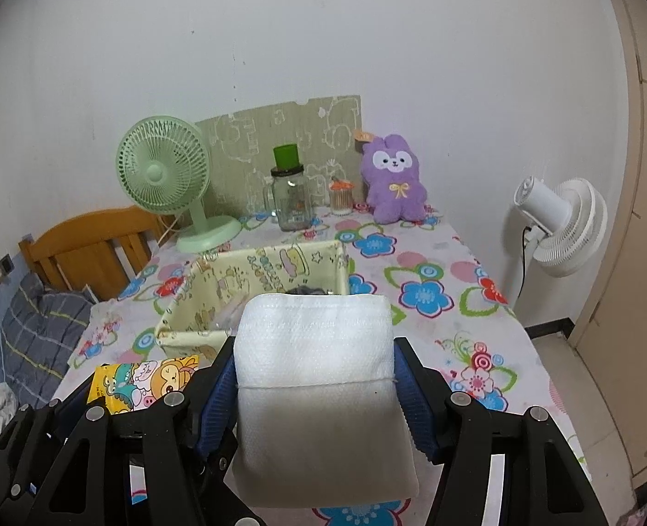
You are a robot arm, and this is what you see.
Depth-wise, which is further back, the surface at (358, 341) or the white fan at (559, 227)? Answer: white fan at (559, 227)
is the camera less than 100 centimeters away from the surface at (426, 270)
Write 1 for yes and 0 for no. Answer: 1
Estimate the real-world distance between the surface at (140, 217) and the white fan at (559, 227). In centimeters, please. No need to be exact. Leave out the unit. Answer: 118
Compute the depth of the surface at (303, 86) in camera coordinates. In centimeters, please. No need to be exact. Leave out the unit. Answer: 59
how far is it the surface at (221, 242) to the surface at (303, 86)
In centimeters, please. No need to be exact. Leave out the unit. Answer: 42
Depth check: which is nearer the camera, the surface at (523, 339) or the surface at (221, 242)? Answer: surface at (523, 339)
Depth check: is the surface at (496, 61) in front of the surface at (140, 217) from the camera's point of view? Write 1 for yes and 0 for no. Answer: 1
